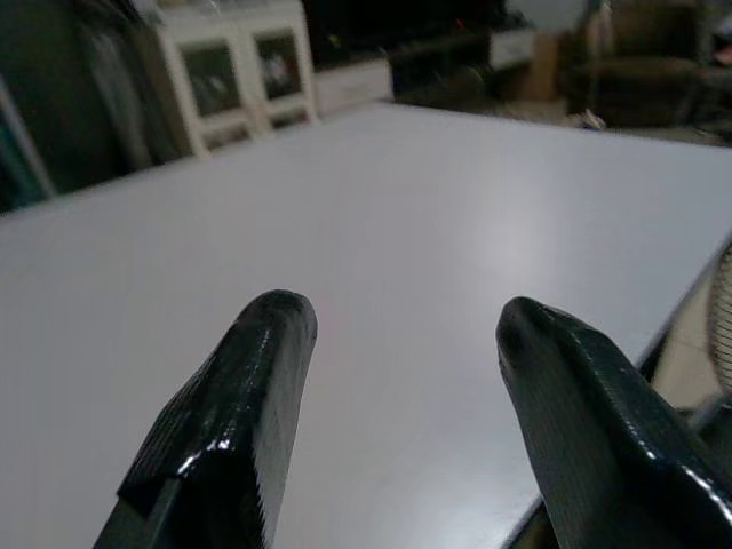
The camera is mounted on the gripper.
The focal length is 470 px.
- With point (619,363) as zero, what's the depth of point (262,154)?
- 78.9 centimeters
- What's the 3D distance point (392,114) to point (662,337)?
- 70.5 centimeters
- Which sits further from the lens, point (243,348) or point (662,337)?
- point (662,337)
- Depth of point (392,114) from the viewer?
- 89.7 centimeters
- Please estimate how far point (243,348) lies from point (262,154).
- 84.0 centimeters
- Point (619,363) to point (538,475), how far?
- 2.7 centimeters
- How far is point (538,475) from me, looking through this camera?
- 8.4 centimeters
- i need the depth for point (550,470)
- 7.8 centimeters
